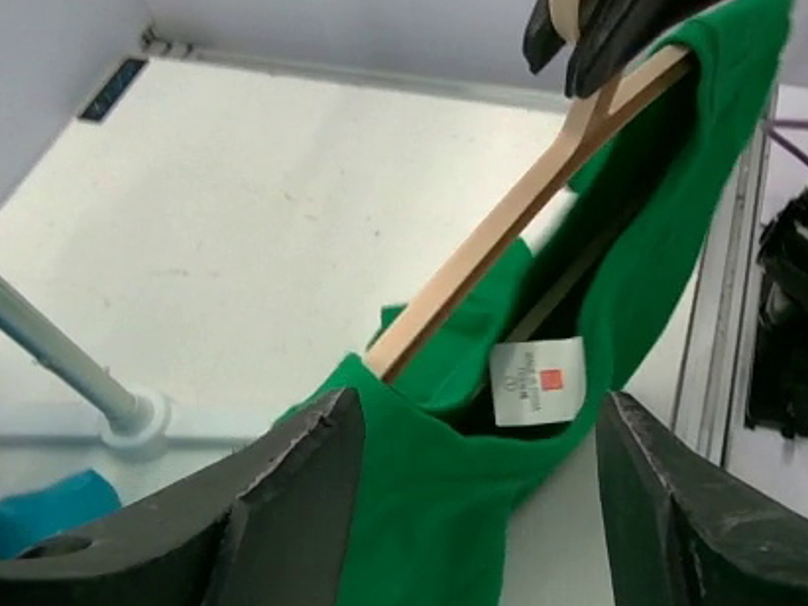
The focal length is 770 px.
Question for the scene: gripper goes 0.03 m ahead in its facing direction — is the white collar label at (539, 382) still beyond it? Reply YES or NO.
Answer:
YES
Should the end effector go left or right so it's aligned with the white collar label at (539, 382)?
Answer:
right
